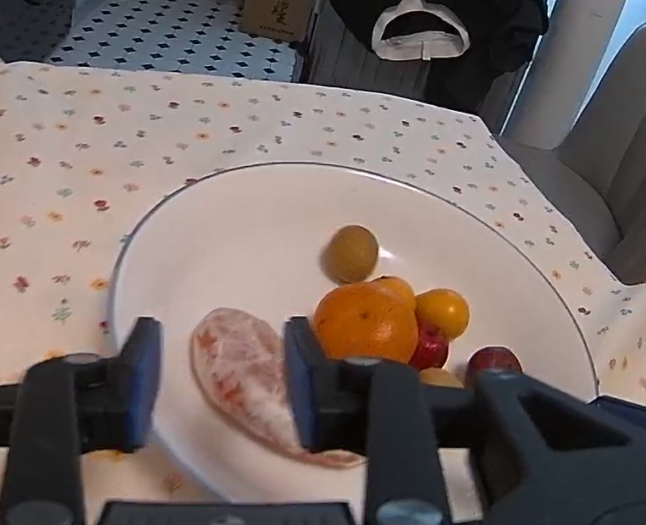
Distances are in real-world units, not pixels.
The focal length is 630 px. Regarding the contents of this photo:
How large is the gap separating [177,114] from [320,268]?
0.527 feet

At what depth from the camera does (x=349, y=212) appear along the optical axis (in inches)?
12.45

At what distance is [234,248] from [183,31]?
214.9 centimetres

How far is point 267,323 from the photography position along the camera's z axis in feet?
0.892

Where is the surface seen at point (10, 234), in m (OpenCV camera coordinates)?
(-0.141, -0.011, 0.263)

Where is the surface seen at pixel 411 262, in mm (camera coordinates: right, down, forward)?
(44, 1, 316)

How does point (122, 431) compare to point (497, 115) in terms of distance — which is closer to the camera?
point (122, 431)

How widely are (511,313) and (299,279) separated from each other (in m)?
0.104

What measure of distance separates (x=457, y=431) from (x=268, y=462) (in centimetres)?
13.4

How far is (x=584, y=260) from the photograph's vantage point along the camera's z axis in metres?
0.394

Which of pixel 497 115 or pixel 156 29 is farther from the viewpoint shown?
pixel 156 29

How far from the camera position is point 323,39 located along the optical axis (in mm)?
1169

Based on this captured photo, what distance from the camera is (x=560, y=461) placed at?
7.1 centimetres

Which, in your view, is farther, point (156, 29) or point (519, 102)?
point (156, 29)

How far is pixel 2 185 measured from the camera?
0.940ft

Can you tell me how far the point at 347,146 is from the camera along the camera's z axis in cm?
41.8

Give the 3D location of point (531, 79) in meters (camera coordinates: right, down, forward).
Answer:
(0.447, -0.369, 1.238)

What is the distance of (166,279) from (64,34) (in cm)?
196.1

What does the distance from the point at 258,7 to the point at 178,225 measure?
2.238 metres

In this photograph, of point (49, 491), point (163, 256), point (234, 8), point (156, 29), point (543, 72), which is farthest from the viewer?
point (234, 8)

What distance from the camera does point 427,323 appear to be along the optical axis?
0.906ft

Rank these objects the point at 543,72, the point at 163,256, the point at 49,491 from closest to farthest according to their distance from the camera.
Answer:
the point at 49,491, the point at 163,256, the point at 543,72

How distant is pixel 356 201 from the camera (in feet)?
1.042
